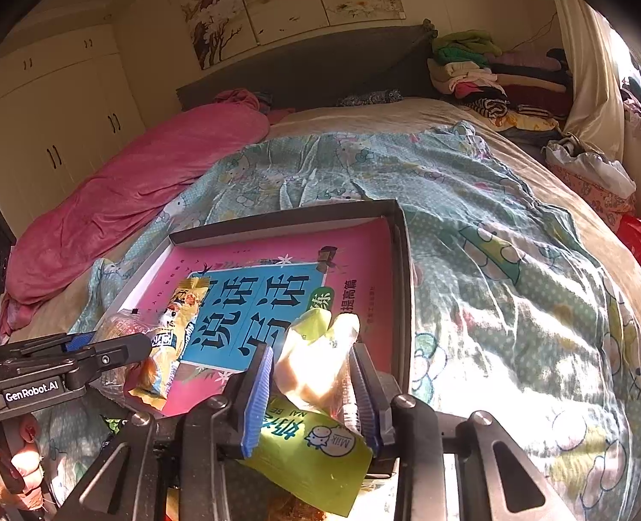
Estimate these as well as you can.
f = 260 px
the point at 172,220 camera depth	0.475 metres
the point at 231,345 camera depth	0.186 metres
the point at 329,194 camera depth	0.373 metres
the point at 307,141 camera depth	0.537 metres
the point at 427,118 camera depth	0.760 metres
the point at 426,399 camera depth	0.126 metres
